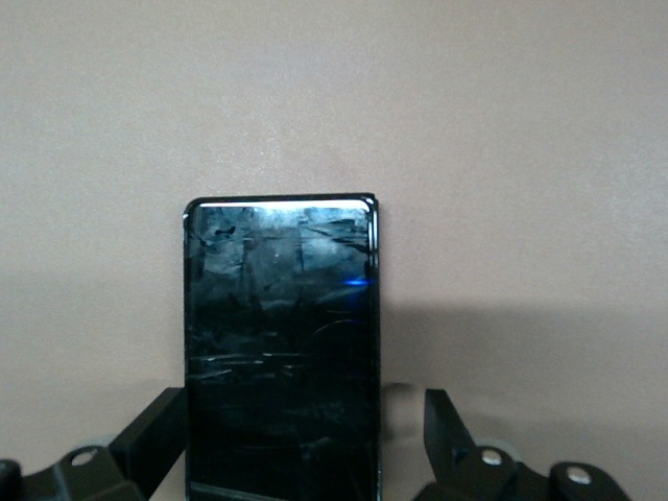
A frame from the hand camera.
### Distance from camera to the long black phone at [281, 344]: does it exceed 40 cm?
no

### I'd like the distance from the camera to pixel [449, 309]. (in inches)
6.1 in

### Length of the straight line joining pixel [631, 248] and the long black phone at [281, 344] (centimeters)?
13.6 cm

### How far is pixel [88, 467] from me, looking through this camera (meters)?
0.100 m

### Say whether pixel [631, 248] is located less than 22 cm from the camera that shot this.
yes

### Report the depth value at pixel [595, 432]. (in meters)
0.152 m

